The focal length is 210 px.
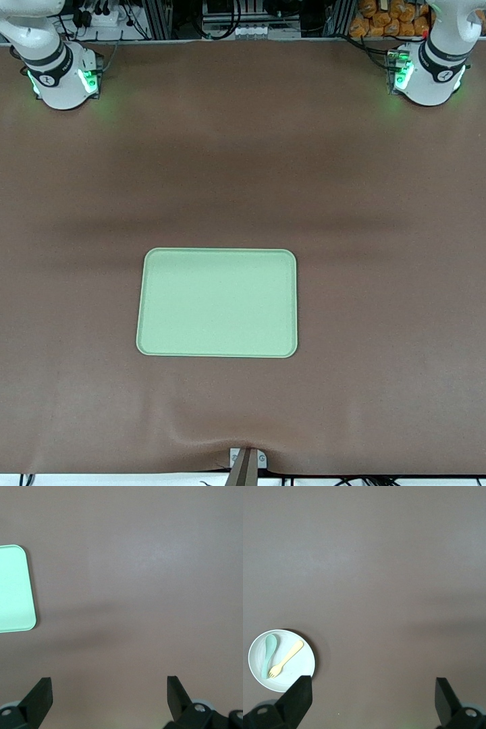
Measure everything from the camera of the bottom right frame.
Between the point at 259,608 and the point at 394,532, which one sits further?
the point at 259,608

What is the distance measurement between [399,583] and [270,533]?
383 millimetres

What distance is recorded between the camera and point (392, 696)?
0.65 metres

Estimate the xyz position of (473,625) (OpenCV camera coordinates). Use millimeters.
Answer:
(325, 53, 591)

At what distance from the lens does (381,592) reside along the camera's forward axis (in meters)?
0.60

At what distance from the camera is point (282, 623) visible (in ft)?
2.14

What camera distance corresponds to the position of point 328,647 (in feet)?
2.13

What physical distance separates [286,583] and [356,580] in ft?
0.67

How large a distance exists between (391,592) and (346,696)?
0.36 m

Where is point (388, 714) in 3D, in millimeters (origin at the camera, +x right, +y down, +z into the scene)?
(79, 345, 666)

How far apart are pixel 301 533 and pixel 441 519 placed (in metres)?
0.39

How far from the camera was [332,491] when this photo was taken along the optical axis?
57.5 cm

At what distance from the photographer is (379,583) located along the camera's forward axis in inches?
23.70

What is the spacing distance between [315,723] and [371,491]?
2.387ft

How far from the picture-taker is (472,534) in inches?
21.74

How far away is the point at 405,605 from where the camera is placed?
1.982 ft

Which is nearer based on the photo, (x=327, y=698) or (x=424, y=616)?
(x=424, y=616)

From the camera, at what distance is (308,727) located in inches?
27.71

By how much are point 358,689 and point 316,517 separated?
0.52m

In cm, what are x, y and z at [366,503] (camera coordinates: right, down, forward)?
(0.5, -28.2, 57.0)

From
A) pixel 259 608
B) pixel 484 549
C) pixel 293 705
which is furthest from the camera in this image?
pixel 259 608

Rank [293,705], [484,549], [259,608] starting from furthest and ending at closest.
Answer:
[259,608] > [484,549] > [293,705]

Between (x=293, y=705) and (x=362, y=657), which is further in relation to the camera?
(x=362, y=657)
